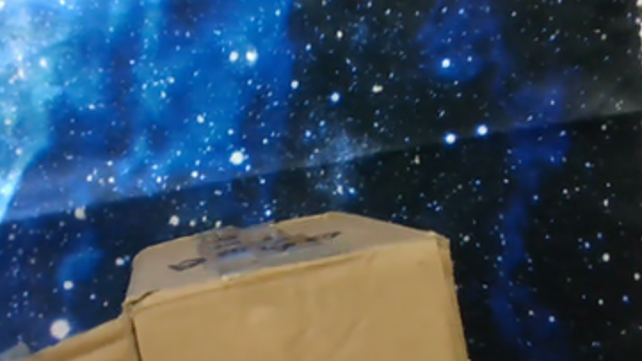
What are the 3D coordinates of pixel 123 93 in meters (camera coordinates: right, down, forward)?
(-0.095, -0.042, 0.384)

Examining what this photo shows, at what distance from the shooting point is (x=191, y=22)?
0.389 meters

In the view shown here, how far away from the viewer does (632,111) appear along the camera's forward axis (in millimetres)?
449

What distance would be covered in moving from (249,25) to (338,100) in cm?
5.8

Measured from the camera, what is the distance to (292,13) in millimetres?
401

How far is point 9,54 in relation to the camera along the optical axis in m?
0.371

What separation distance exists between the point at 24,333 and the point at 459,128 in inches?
9.48

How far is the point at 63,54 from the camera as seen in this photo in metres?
0.376

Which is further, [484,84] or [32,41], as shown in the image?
[484,84]

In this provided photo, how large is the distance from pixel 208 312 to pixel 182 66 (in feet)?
0.541

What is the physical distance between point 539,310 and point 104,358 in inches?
10.63

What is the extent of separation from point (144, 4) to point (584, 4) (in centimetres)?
23.3

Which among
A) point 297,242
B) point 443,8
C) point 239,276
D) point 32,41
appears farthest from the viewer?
point 443,8

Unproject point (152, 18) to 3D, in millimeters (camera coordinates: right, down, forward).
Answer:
(-82, -78, 385)

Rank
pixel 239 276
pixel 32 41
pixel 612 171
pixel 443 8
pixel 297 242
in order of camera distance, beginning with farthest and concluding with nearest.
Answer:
pixel 612 171 → pixel 443 8 → pixel 32 41 → pixel 297 242 → pixel 239 276

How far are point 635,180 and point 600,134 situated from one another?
34mm

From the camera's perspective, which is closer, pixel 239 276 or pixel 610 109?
pixel 239 276

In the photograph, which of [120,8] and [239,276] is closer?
[239,276]

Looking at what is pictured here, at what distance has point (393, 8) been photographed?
0.413m

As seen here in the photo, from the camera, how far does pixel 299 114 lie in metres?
0.404

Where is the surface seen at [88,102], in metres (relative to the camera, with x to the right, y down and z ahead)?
(-0.112, -0.037, 0.380)

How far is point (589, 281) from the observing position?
44.8 cm

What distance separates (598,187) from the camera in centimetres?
44.6
